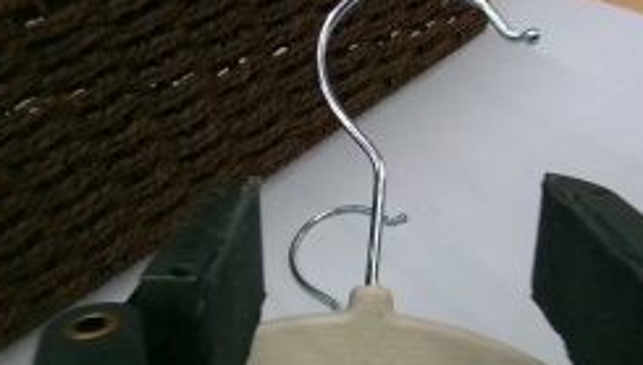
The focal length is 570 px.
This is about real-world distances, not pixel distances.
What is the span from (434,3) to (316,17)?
2.92 inches

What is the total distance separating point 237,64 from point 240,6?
2.3 centimetres

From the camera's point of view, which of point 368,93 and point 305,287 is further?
point 368,93

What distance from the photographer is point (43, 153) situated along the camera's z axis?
0.206 m

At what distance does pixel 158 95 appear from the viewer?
8.67 inches

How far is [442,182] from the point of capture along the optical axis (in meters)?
0.255

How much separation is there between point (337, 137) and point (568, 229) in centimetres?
20.3

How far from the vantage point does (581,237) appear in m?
0.087

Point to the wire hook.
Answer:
[324, 53]

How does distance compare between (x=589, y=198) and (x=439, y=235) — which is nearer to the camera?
(x=589, y=198)

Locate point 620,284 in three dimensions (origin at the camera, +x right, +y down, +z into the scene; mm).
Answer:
(42, 14, 77)

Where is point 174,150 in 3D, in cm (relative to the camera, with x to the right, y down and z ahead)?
(-5.9, -1.3, 23.5)

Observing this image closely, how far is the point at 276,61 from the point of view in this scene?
244mm

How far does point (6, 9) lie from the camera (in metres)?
0.176

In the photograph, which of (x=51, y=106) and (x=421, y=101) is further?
(x=421, y=101)

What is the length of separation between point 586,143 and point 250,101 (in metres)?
0.152

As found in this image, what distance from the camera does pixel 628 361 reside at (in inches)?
2.96

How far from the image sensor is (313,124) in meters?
0.273
